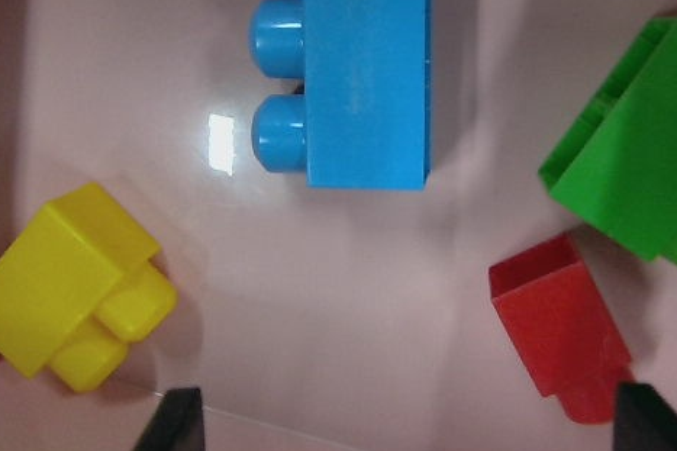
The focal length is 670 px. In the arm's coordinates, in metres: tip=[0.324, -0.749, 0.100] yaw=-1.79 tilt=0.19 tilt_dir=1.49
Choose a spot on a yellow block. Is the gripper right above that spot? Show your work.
Yellow block: pixel (73, 292)
Where the gripper would land: (434, 286)
Gap right in the image ≈ -0.128 m
Gap up in the image ≈ 0.002 m
Image right, in the arm's axes = (cos(yaw), sin(yaw)) = (cos(-1.79), sin(-1.79)) = (-0.217, -0.976)
Image up, in the arm's axes = (-sin(yaw), cos(yaw)) = (0.976, -0.217)
Move = gap right * image right + gap up * image up = -0.128 * (-0.217, -0.976) + 0.002 * (0.976, -0.217) = (0.030, 0.124) m
Target = tip + move = (0.324, -0.749) + (0.030, 0.124) = (0.354, -0.625) m
Length of the move = sqrt(0.030^2 + 0.124^2) = 0.128 m
Lined up (within 0.02 m)? 0.128 >= 0.02, so no
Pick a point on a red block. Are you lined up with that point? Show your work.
Red block: pixel (550, 306)
Where the gripper would land: (434, 286)
Gap right in the image ≈ 0.039 m
Gap up in the image ≈ 0.005 m (measured parallel to the ground, though from here the point appears below the landing spot)
Image right, in the arm's axes = (cos(yaw), sin(yaw)) = (cos(-1.79), sin(-1.79)) = (-0.217, -0.976)
Image up, in the arm's axes = (-sin(yaw), cos(yaw)) = (0.976, -0.217)
Move = gap right * image right + gap up * image up = 0.039 * (-0.217, -0.976) + 0.005 * (0.976, -0.217) = (-0.004, -0.039) m
Target = tip + move = (0.324, -0.749) + (-0.004, -0.039) = (0.320, -0.788) m
Length of the move = sqrt((-0.004)^2 + (-0.039)^2) = 0.039 m
Lined up (within 0.02 m)? 0.039 >= 0.02, so no
